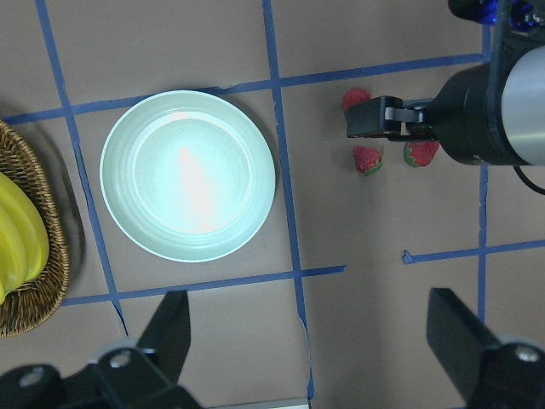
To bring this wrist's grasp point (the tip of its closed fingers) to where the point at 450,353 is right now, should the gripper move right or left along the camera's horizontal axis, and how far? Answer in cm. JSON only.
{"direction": "right", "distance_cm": 4.3}

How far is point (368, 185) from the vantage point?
48.3 cm

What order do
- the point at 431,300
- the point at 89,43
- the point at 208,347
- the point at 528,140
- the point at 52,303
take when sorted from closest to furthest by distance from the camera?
the point at 431,300 → the point at 528,140 → the point at 89,43 → the point at 52,303 → the point at 208,347

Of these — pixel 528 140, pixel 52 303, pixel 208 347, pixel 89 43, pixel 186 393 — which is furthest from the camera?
pixel 208 347

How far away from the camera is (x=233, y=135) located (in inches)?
17.77

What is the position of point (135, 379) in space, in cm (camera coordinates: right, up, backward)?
(-3.3, -4.0, -9.1)

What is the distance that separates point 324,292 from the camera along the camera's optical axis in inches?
20.52

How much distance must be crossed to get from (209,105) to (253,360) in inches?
13.56

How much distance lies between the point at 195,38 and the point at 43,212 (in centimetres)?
26.3

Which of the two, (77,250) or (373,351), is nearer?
(77,250)

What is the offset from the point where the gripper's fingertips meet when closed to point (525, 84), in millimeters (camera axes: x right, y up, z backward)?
(125, 104, -60)

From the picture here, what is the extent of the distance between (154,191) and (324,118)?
21.5 cm

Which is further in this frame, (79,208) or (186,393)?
(79,208)

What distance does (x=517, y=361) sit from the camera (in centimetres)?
9.6

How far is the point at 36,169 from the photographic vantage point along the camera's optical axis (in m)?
0.43

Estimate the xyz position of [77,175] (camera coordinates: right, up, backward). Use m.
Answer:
(-0.239, 0.032, -0.470)

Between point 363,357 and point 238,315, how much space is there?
0.600 ft

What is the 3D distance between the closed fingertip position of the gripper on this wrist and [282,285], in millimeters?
364

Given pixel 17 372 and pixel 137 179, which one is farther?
pixel 137 179

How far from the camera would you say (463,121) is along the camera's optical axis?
261 mm

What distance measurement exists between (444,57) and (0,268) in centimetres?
52.6

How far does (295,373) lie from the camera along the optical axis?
554 millimetres

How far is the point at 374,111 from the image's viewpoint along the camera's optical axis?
30.3 cm

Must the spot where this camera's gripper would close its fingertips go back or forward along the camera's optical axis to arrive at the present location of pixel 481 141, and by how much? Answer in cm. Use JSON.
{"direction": "forward", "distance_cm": 9.3}

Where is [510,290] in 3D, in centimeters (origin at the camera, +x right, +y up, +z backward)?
(30.7, -11.6, -52.8)

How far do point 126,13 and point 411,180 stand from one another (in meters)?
0.37

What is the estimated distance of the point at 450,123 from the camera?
273 mm
